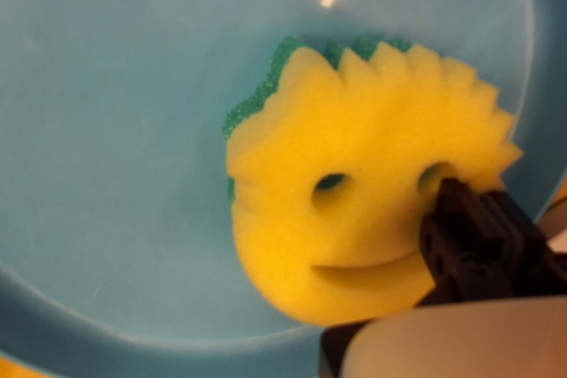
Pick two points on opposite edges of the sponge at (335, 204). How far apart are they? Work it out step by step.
True size ~ 9.7 cm
Edges: (268, 301), (439, 55)
Size in the image = sqrt((439 - 268)**2 + (301 - 55)**2) = 300 px
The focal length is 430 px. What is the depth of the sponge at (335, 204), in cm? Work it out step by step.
Distance = focal length * true size / size in the image = 430 * 9.7 / 300 = 13.9 cm
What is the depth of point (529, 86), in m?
0.178
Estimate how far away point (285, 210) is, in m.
0.138
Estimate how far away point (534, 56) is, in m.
0.171
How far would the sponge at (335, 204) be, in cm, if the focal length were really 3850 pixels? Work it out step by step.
Distance = focal length * true size / size in the image = 3850 * 9.7 / 300 = 124.5 cm
